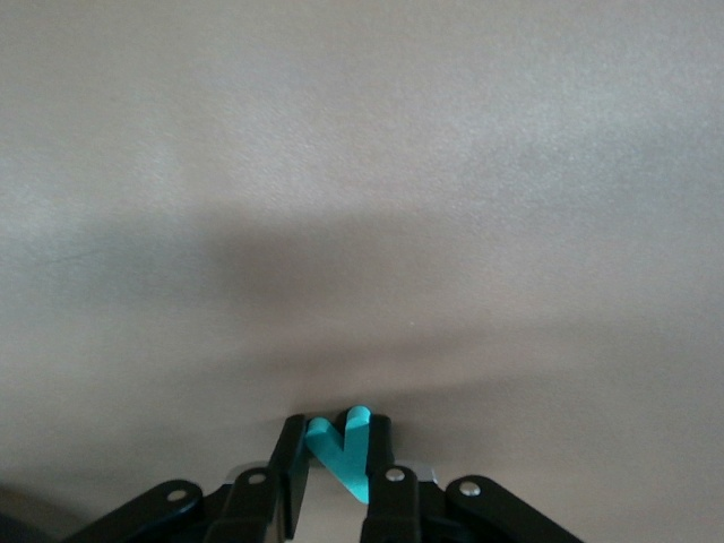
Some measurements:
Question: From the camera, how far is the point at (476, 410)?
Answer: 6.1 inches.

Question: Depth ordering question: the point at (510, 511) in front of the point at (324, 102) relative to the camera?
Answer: Yes.

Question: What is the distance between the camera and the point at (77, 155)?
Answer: 5.6 inches.

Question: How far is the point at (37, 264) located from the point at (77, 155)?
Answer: 1.6 inches.

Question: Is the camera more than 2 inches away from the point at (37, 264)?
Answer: Yes.

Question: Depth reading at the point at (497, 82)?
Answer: 5.3 inches.

